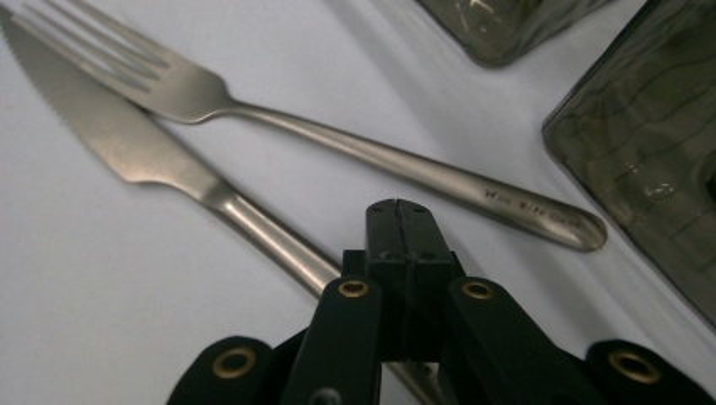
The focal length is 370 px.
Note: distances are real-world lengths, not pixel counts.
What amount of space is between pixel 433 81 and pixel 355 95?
2.8cm

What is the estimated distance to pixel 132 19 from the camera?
0.476 ft

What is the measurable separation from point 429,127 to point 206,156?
0.07m

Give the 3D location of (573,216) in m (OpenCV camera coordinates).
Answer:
(0.064, 0.004, 0.109)

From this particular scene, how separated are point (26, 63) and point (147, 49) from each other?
47mm

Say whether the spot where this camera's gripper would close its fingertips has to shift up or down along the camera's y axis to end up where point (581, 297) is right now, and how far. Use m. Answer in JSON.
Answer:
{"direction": "down", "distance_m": 0.020}

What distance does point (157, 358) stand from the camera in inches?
4.01

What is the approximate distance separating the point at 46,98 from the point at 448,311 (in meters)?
0.16

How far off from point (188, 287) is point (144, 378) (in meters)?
0.03

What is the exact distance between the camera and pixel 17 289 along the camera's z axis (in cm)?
11.0

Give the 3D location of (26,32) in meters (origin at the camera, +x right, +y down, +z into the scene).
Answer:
(-0.131, -0.067, 0.144)

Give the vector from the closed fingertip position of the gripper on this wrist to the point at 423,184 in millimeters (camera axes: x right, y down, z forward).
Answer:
(11, -12, 1)

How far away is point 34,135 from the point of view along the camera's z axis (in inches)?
5.04

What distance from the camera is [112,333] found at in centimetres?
10.5

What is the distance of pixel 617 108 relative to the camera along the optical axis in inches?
3.62

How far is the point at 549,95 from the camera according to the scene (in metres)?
0.13

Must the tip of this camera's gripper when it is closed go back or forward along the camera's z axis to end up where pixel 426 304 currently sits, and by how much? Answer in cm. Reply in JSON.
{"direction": "back", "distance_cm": 4.1}

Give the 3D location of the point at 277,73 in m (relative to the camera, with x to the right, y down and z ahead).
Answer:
(-0.029, -0.047, 0.133)

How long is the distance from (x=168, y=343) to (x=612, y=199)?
0.13 metres

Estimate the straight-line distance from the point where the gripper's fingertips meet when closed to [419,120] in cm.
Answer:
3.8

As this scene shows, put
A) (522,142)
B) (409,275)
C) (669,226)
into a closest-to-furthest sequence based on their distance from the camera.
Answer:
(409,275) → (669,226) → (522,142)

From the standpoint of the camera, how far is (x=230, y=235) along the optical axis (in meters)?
0.11

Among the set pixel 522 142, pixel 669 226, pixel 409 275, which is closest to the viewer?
pixel 409 275

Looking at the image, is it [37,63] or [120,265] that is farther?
[37,63]

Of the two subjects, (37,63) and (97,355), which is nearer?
(97,355)

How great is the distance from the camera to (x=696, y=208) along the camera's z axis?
0.284 feet

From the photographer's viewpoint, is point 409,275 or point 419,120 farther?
point 419,120
